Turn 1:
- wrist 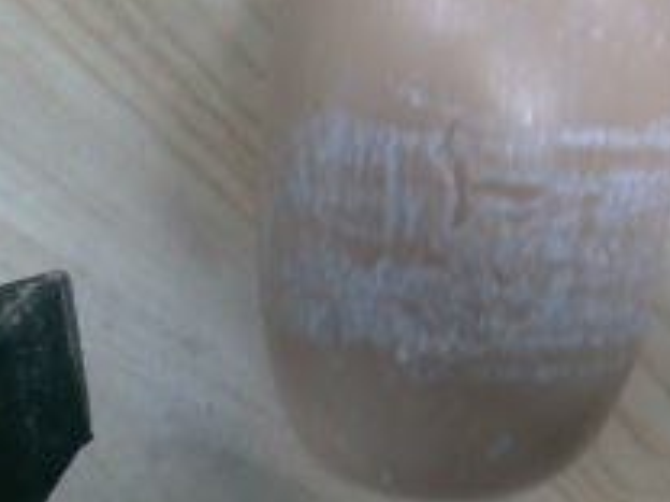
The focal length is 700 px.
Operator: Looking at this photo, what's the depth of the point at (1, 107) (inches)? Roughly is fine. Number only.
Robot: 5
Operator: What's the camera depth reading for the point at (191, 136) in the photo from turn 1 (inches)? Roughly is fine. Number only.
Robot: 5
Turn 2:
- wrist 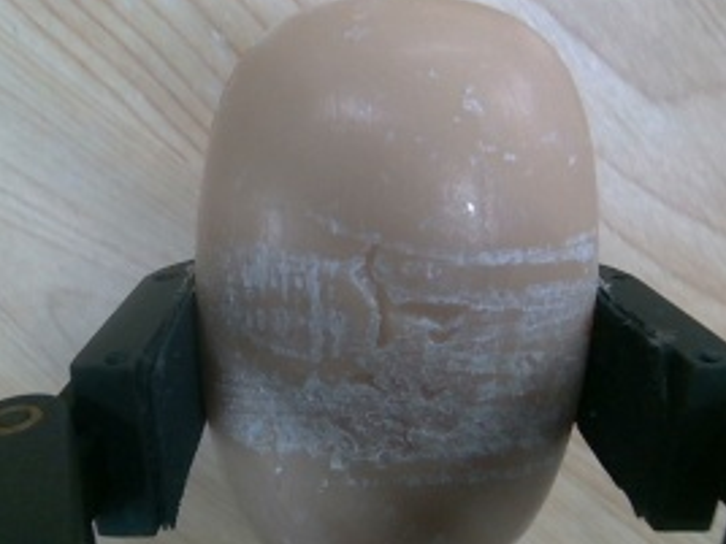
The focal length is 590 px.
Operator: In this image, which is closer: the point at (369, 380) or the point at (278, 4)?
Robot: point at (369, 380)
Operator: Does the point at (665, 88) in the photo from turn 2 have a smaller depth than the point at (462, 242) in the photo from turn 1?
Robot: no
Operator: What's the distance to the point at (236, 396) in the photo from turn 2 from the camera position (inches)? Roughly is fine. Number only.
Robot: 3
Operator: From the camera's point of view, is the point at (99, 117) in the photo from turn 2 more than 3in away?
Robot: yes
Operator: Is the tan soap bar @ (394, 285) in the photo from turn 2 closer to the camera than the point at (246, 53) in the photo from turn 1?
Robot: yes
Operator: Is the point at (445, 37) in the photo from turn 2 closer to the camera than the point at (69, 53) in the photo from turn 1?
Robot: yes
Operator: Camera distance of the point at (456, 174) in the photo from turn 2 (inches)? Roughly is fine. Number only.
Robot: 3
